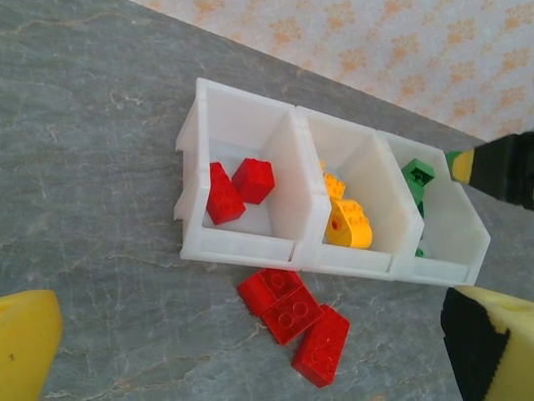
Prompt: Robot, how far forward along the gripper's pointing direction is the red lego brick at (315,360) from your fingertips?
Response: The red lego brick at (315,360): 0.155 metres.

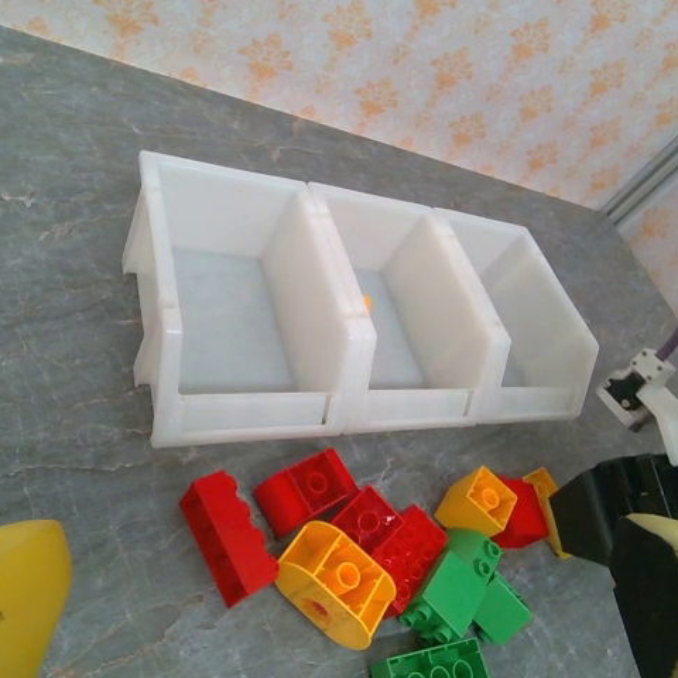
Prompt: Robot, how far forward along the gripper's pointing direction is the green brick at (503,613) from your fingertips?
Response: The green brick at (503,613): 0.163 metres.

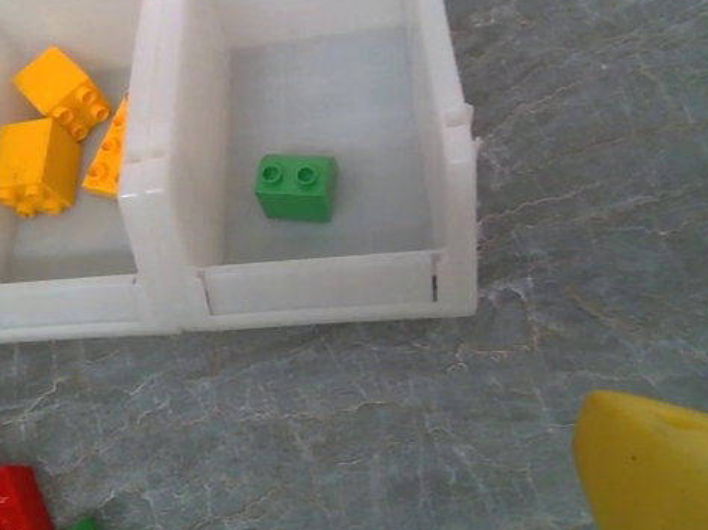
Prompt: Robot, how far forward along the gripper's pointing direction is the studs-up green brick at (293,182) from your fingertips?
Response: The studs-up green brick at (293,182): 0.170 metres.

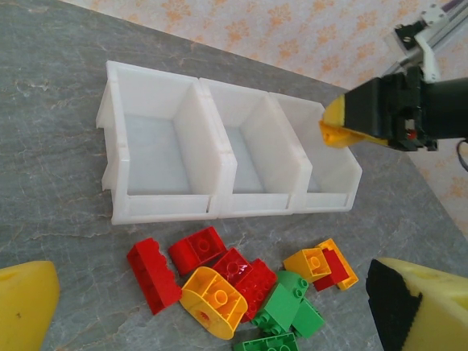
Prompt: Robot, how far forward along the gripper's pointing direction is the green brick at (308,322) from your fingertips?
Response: The green brick at (308,322): 0.161 metres.

